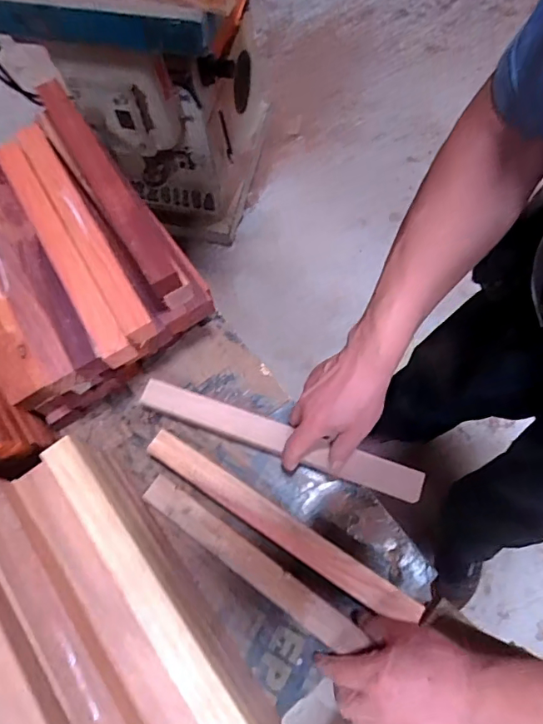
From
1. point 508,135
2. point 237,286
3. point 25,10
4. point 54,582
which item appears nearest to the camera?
point 508,135

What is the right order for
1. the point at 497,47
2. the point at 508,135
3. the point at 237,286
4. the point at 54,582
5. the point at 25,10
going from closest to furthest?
the point at 508,135 → the point at 54,582 → the point at 25,10 → the point at 237,286 → the point at 497,47

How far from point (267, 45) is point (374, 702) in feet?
6.67

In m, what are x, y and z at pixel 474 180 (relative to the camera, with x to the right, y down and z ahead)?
(0.154, -0.139, 0.364)

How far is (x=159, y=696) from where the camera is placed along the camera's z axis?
1.222 feet

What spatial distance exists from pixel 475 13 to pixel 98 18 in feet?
5.58

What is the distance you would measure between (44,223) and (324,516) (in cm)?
45.4

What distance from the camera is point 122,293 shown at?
0.51m

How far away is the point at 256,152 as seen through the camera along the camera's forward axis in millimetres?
1560

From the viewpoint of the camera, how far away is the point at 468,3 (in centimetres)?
181.5

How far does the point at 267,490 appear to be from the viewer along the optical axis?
53.7 centimetres

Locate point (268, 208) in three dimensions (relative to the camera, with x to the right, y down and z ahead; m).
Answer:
(-0.009, -0.492, 1.529)

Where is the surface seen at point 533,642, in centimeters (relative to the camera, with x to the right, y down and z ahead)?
(58.5, 62.5, 106.6)

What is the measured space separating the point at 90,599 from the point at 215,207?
4.305 feet

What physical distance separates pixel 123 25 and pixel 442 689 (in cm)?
91.4

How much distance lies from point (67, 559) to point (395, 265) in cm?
38.8

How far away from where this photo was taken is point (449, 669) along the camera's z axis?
37.9 centimetres

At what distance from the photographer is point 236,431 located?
539mm

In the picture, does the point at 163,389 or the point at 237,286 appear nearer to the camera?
the point at 163,389

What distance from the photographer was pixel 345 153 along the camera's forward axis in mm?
1600

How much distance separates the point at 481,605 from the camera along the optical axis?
112.3 cm

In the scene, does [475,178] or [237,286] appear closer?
[475,178]

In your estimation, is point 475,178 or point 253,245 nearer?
point 475,178
